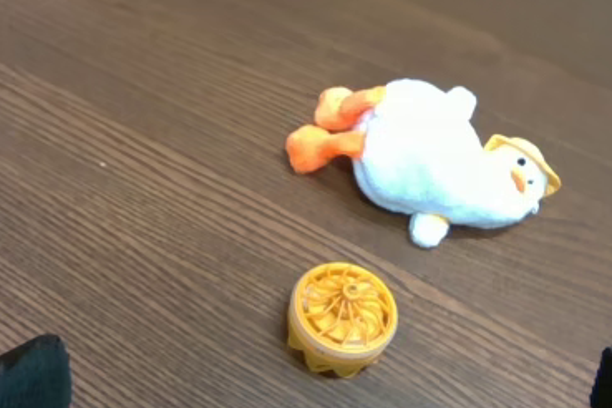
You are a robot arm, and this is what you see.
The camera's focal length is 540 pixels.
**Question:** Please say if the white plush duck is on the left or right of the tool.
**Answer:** Right.

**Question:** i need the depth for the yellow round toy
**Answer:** 25.0 cm.

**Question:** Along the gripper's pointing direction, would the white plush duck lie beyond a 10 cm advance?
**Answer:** Yes.

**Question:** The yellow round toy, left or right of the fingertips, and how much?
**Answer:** Right: 0.4 cm.

